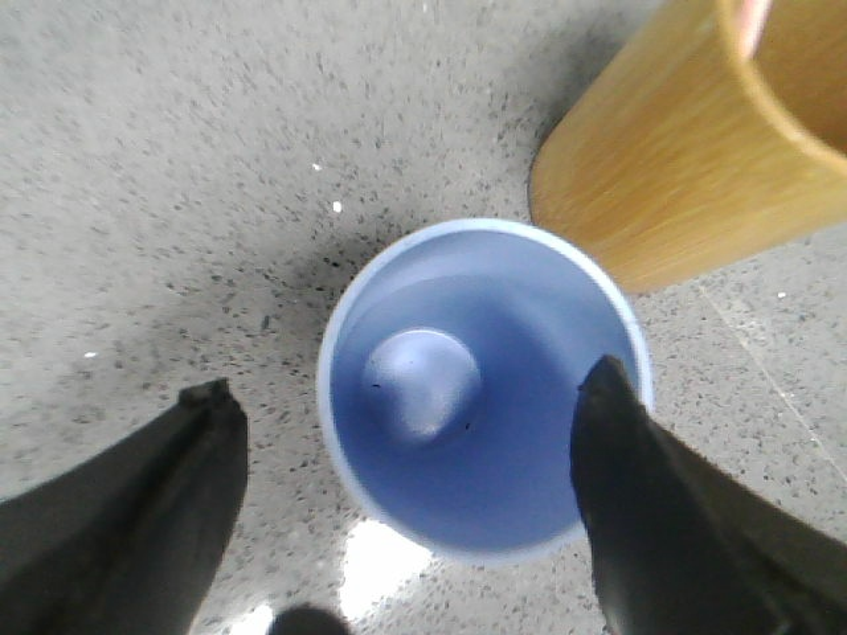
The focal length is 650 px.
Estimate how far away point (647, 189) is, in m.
0.193
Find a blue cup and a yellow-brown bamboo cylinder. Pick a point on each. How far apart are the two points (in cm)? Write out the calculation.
Blue cup: at (463, 340), depth ≈ 24.9 cm
Yellow-brown bamboo cylinder: at (698, 158), depth ≈ 17.0 cm
Gap across the image ≈ 7.8 cm
Depth gap = 24.9 - 17.0 = 7.9 cm
Total distance = √(gap across the image² + depth gap²) = √(7.8² + 7.9²) = 11.1 cm
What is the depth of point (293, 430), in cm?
24.5
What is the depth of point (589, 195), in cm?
22.2
